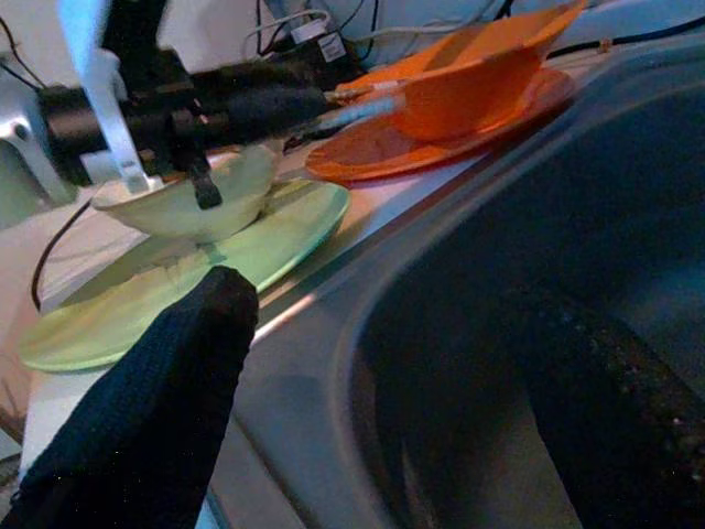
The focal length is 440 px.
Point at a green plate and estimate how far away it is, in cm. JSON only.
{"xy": [104, 319], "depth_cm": 28.7}
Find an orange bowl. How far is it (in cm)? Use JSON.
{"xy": [464, 85], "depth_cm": 29.1}
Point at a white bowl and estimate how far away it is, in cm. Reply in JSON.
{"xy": [167, 212], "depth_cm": 27.5}
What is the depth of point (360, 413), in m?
0.160
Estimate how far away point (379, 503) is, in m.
0.121
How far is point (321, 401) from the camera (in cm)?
16.1
